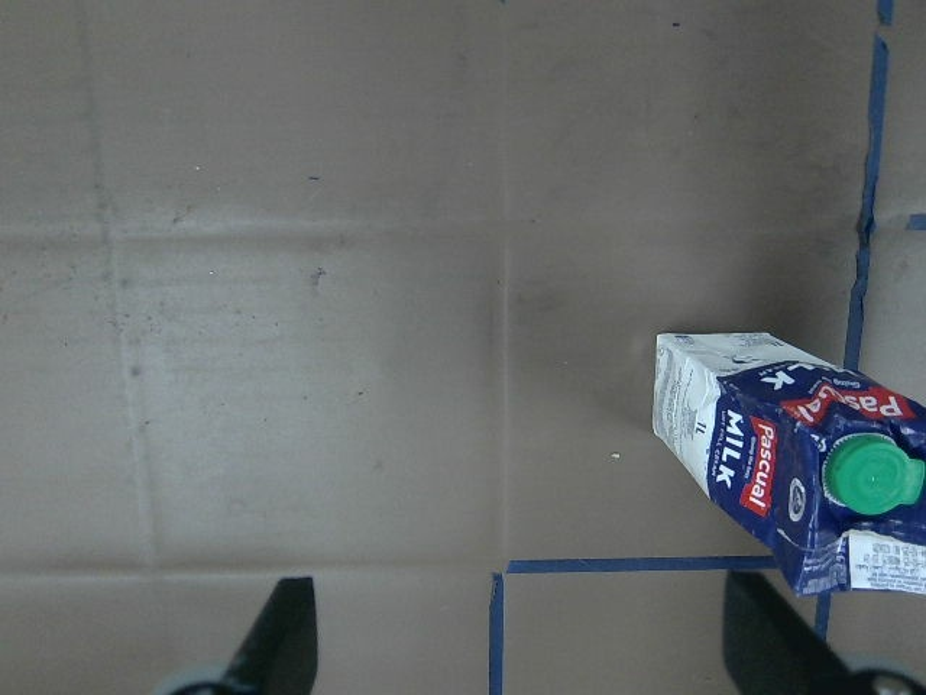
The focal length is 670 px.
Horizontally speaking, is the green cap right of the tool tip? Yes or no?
yes

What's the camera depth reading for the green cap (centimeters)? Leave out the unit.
26.3

